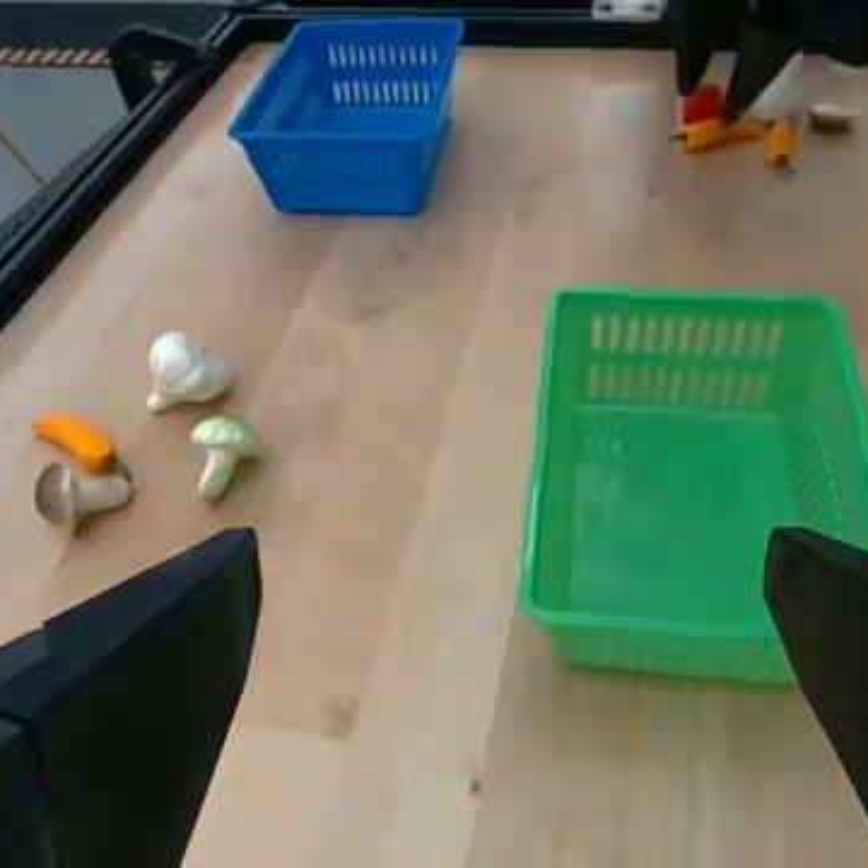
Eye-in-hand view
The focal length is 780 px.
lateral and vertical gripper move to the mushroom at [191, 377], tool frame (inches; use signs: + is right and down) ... [-4.9, 1.5]
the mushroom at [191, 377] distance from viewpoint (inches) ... 14.0
